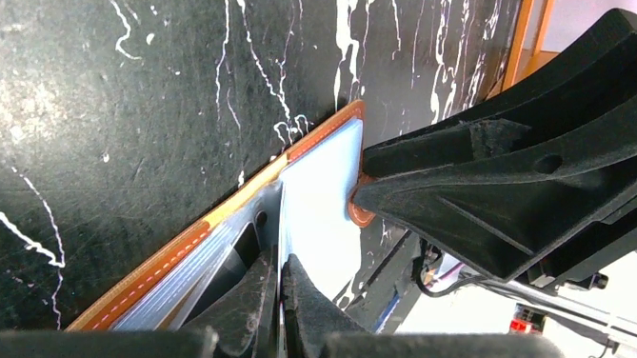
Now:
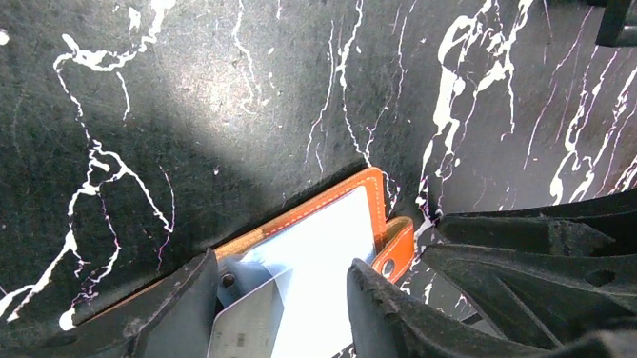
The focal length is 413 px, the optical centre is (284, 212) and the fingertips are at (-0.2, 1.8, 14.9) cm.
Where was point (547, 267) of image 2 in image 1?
[492, 170]
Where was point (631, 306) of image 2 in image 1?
[583, 183]
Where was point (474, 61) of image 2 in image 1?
out of view
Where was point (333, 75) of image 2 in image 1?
out of view
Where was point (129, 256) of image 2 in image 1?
[5, 327]
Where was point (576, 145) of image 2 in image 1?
[443, 56]
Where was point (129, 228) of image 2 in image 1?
out of view
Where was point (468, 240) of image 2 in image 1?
[395, 170]
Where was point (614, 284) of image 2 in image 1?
[566, 166]
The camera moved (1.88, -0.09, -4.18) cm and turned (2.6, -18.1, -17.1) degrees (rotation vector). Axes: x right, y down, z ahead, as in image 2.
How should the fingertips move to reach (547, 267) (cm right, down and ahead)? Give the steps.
Match in image 1: (492, 170)
Lens distortion: small
With the camera's turn undone = (492, 170) rotated by (-2.6, 18.1, 17.1) degrees = (694, 283)
Shift in x = 694 - 547 = 147 px
Pixels from centre = 694 - 284 = 410 px
Depth = (focal length · move right - pixels from centre · move ahead) / shift = (413 · 1.88 - 410 · (-4.18)) / 147 = (776.44 - (-1713.8)) / 147 = 2490.24 / 147 = 16.9 cm
Right of the camera = (x - centre x) · depth / focal length = (547 - 284) · 16.9 / 413 = 10.8 cm
Down from the camera = (y - centre y) · depth / focal length = (267 - 212) · 16.9 / 413 = 2.3 cm
Offset = (right, down, depth) - fingertips = (10.8, 2.3, 16.9) - (-0.2, 1.8, 14.9) = (11.0, 0.5, 2.0) cm
Would the fingertips close on that exact spot? no
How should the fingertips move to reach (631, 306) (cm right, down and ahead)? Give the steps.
Match in image 1: (583, 183)
Lens distortion: small
With the camera's turn undone = (583, 183) rotated by (-2.6, 18.1, 17.1) degrees = (842, 342)
Shift in x = 842 - 631 = 211 px
Pixels from centre = 842 - 284 = 558 px
Depth = (focal length · move right - pixels from centre · move ahead) / shift = (413 · 1.88 - 558 · (-4.18)) / 211 = (776.44 - (-2332.44)) / 211 = 3108.88 / 211 = 14.7 cm
Right of the camera ≈ 12.6 cm
Down from the camera ≈ 3.4 cm
Offset = (right, down, depth) - fingertips = (12.6, 3.4, 14.7) - (-0.2, 1.8, 14.9) = (12.8, 1.6, -0.2) cm
Would the fingertips close on that exact spot? no
